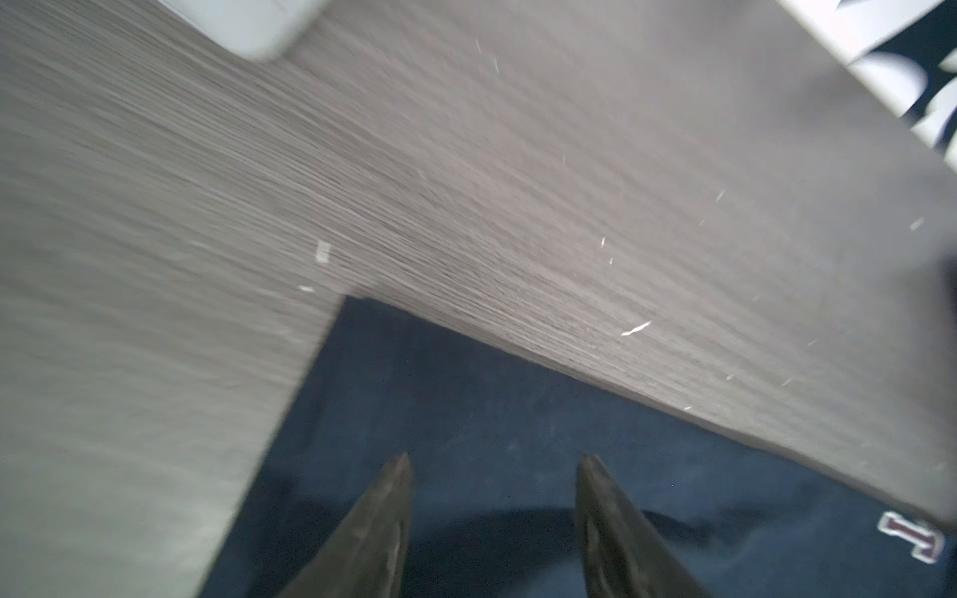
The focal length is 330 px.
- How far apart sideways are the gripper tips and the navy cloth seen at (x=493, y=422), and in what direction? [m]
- Seen from the wrist camera, the navy cloth is offset from the fingertips by 0.007m to the right.
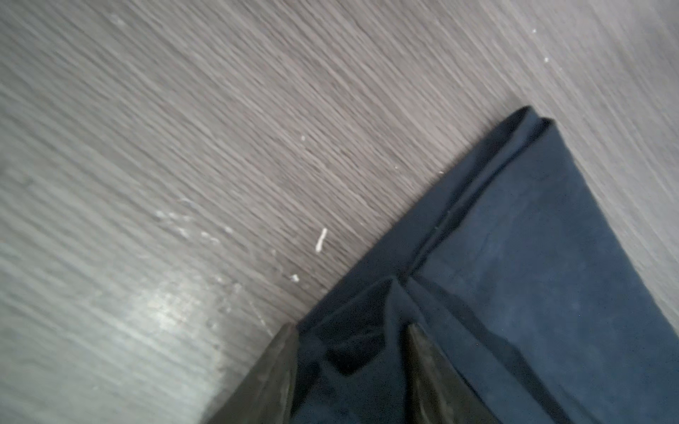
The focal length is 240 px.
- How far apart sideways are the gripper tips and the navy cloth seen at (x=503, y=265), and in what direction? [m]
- Seen from the wrist camera, the navy cloth is offset from the fingertips by 0.075m to the right.
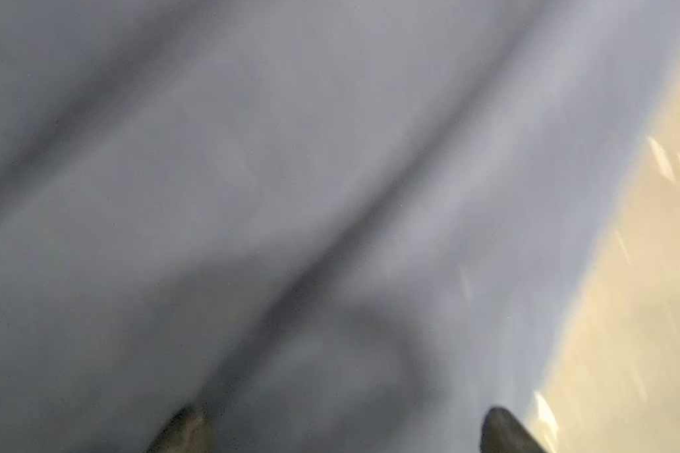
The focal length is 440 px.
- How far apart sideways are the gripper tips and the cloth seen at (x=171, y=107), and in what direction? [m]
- Seen from the wrist camera, the cloth is offset from the fingertips by 0.033m to the left.
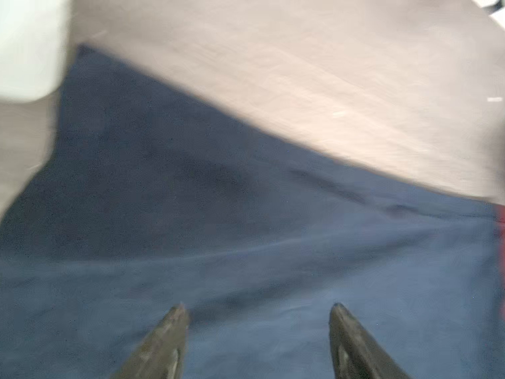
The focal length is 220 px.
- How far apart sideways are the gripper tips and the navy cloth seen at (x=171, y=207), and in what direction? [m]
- Seen from the wrist camera, the navy cloth seen at (x=171, y=207) is offset from the fingertips by 0.053m to the left.
